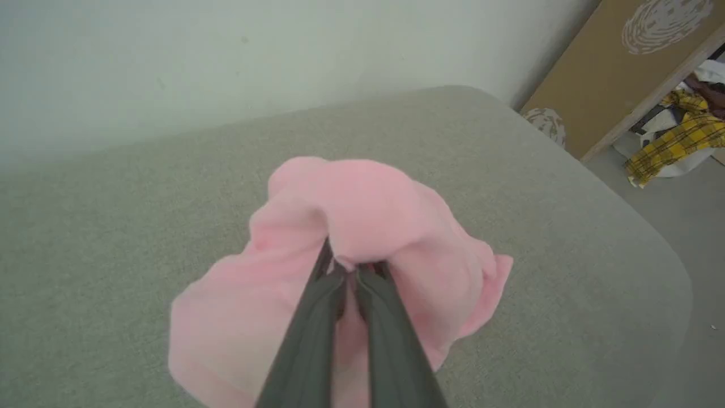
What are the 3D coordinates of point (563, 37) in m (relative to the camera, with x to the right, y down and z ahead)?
(0.618, -0.485, 0.816)

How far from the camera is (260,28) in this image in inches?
15.24

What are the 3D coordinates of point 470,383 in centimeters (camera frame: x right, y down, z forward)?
(9.1, 15.3, 22.4)

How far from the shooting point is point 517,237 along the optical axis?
0.323 metres

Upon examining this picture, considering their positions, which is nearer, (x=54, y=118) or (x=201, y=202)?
(x=201, y=202)

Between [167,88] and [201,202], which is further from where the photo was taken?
[167,88]

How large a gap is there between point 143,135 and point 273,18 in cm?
26.1

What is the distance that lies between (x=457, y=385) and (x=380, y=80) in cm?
53.3

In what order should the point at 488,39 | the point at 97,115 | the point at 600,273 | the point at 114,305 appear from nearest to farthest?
1. the point at 114,305
2. the point at 600,273
3. the point at 97,115
4. the point at 488,39

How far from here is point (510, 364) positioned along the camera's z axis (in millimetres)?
240

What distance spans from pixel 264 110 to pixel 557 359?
0.523 metres

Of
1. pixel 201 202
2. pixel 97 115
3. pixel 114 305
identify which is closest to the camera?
pixel 114 305

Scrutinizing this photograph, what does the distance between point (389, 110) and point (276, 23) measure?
206 millimetres

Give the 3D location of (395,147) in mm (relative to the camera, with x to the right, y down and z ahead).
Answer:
(50, -68, 387)

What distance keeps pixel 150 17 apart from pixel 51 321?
327 millimetres

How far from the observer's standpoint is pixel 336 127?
40.0cm

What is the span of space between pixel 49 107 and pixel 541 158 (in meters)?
0.689

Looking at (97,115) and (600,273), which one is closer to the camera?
(600,273)

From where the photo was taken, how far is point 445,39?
57.8 cm

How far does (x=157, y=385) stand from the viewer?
0.597 feet

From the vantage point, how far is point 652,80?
2.172ft

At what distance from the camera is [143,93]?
1.232 feet

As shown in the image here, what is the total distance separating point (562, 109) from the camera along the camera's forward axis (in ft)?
2.807
